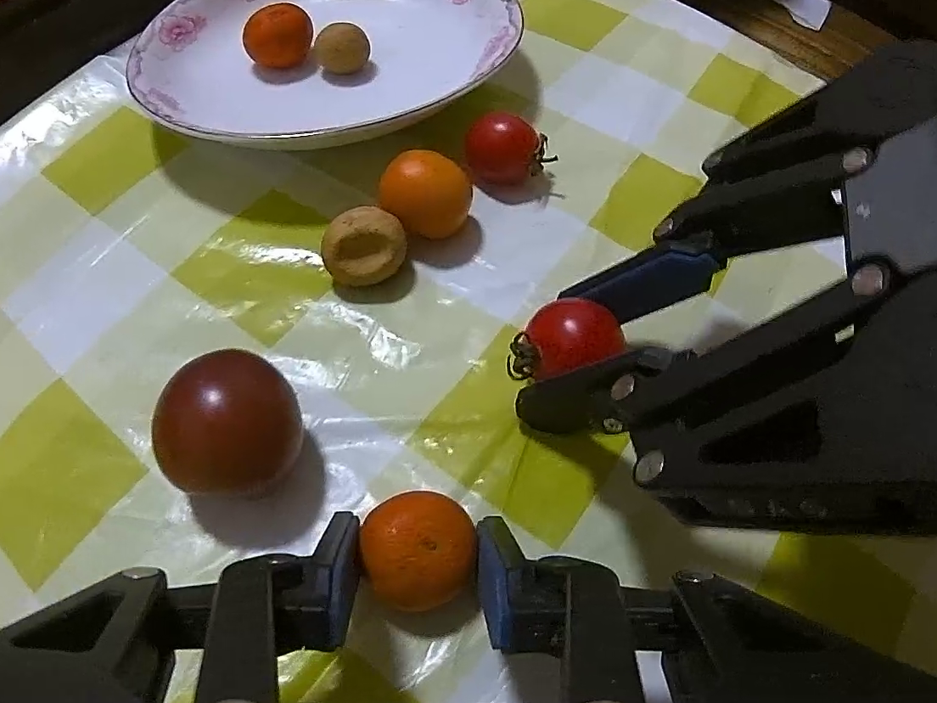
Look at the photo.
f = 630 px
Query: Please compute the straight-line distance between the tan fruit at [364, 245] and the white floral plate at [456, 40]. [cm]
Result: 14.5 centimeters.
Query: Can you estimate how wide the tan fruit actually is in cm?
Result: 2.9 centimeters.
Query: which is nearer, the tan fruit or the white floral plate
Result: The tan fruit.
Query: Not the pixel distance, the real one: how far is the small tomato at [502, 148] from the tan longan at [341, 46] in cm?
Result: 9.7 centimeters.
Query: Which lies at a shorter distance from the camera: the dark plum or the tan longan?
Result: The dark plum.
